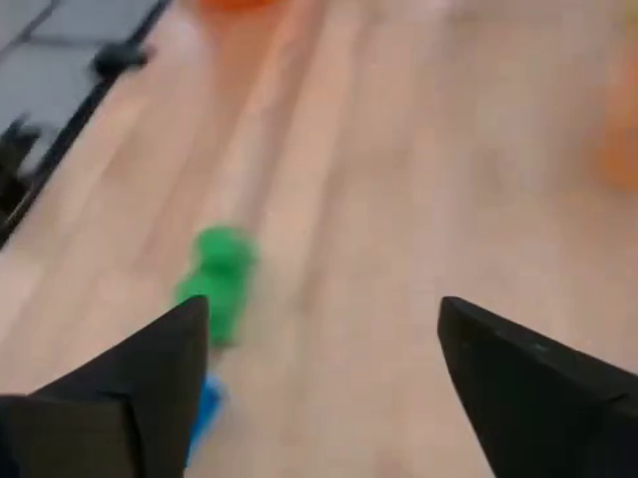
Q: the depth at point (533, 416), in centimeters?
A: 7.5cm from the camera.
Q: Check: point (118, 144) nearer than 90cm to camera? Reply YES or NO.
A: YES.
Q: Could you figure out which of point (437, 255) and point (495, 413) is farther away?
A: That would be point (437, 255).
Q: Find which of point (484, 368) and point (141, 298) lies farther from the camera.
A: Point (141, 298) is the farther one.
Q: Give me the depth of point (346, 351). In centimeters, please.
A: I'd estimate 23.4cm.
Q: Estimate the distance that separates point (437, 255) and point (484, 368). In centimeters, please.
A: roughly 18.1cm
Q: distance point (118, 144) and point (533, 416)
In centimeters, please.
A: Approximately 35.2cm.
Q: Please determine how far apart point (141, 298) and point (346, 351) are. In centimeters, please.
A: approx 13.0cm
